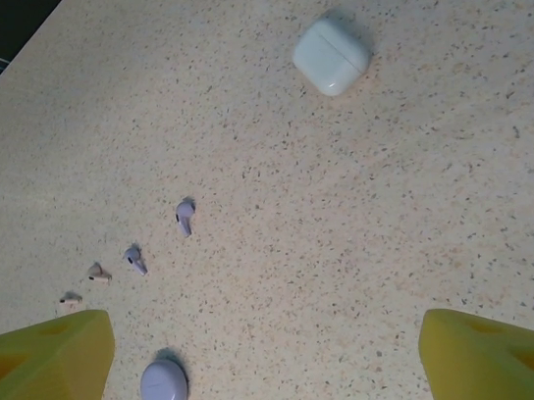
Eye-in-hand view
Would the gripper be moving away from the purple case located at (162,388) if it traveled left? Answer in JSON.
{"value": false}
Toward the purple earbuds located at (185,213): must the pink earbuds located at (95,272) shift left or right in the frame? Answer in JSON.
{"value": "right"}
Is the claw hovering to the left of the white case located at (331,56)? Answer in JSON.
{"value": true}
Is a 10 centimetres forward movement of the gripper going to overshoot the purple case located at (162,388) with the fingertips? Answer in JSON.
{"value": false}
If someone dragged the pink earbuds located at (95,272) to the white case located at (331,56), would that drag bring the object closer to the camera or farther from it? Answer in JSON.
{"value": "closer"}
To reach the purple case located at (162,388), which vertical direction in the picture must the pink earbuds located at (95,272) travel? Answer in JSON.
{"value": "down"}
From the purple earbuds located at (185,213), is the purple case located at (162,388) down or up in the frame? Answer in JSON.
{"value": "down"}
